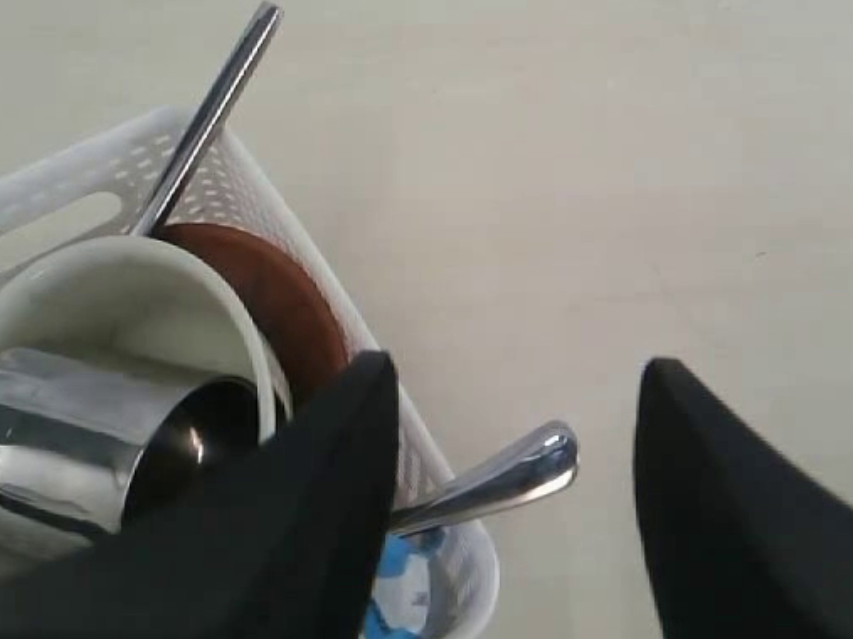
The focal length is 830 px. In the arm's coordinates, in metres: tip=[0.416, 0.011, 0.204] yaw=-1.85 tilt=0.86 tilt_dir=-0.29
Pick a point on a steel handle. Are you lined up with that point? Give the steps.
Steel handle: at (500, 478)
Going straight down, the gripper lands at: (486, 545)
Offset right in the picture ≈ 0.002 m
Offset up in the picture ≈ 0.013 m
Picture right, in the arm's axes = (cos(yaw), sin(yaw)) = (cos(-1.85), sin(-1.85)) = (-0.276, -0.961)
Picture up, in the arm's axes = (-sin(yaw), cos(yaw)) = (0.961, -0.276)
Move = offset right × picture right + offset up × picture up = 0.002 × (-0.276, -0.961) + 0.013 × (0.961, -0.276) = (0.012, -0.006) m
New position = tip + move = (0.416, 0.011) + (0.012, -0.006) = (0.428, 0.005) m
Distance to move = √(0.012² + (-0.006)²) = 0.013 m
Lined up (within 0.02 m)? 0.013 < 0.02, so yes
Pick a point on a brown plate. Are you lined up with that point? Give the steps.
Brown plate: at (273, 308)
Going straight down, the gripper lands at: (486, 545)
Offset right in the picture ≈ -0.076 m
Offset up in the picture ≈ 0.079 m
Picture right, in the arm's axes = (cos(yaw), sin(yaw)) = (cos(-1.85), sin(-1.85)) = (-0.276, -0.961)
Picture up, in the arm's axes = (-sin(yaw), cos(yaw)) = (0.961, -0.276)
Move = offset right × picture right + offset up × picture up = -0.076 × (-0.276, -0.961) + 0.079 × (0.961, -0.276) = (0.097, 0.051) m
New position = tip + move = (0.416, 0.011) + (0.097, 0.051) = (0.513, 0.062) m
Distance to move = √(0.097² + 0.051²) = 0.110 m
Lined up (within 0.02 m)? 0.110 ≥ 0.02, so no
